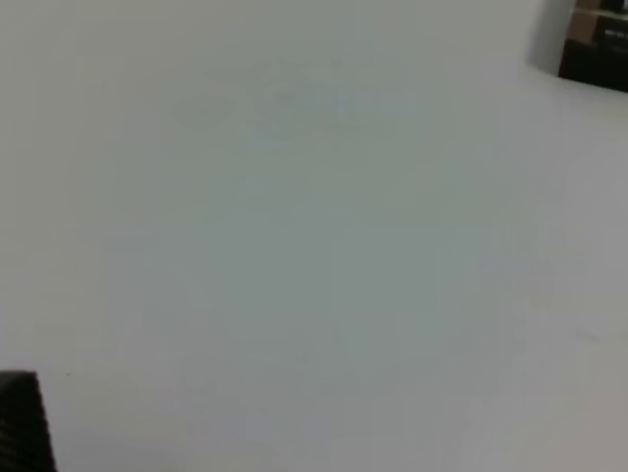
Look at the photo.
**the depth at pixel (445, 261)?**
42.6 centimetres

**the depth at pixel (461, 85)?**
49.6 centimetres

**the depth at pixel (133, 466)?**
37.1 centimetres

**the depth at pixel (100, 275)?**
43.1 centimetres

